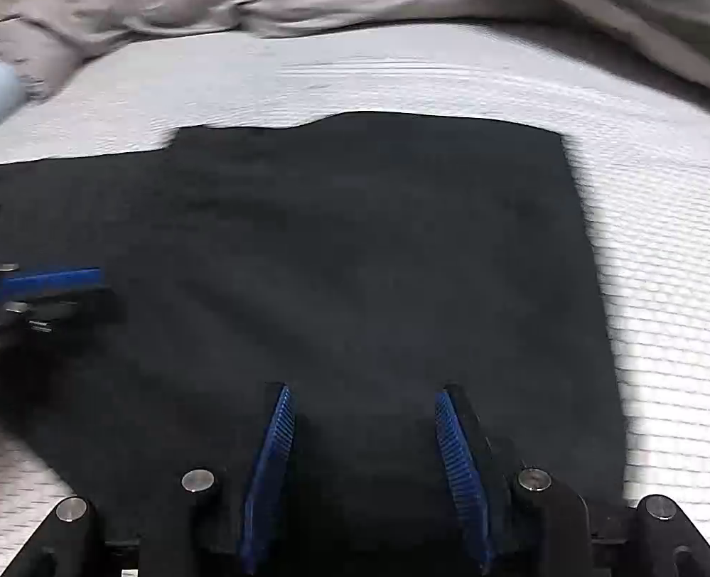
Looking through the camera, the spot at pixel (458, 411) is about 106 mm away.
Looking through the camera, the spot at pixel (355, 263) is about 195 mm away.
Looking through the camera, the spot at pixel (377, 292) is about 184 mm away.
Looking through the camera, the spot at pixel (112, 307) is about 190 mm away.
Looking through the camera, the spot at pixel (684, 438) is about 129 mm away.
Looking through the camera, the spot at pixel (176, 489) is about 70 mm away.
The spot at pixel (658, 474) lies at roughly 122 mm from the camera.
Measured in 3D, the distance from the spot at pixel (658, 474) to the spot at pixel (458, 411) is 96 mm.
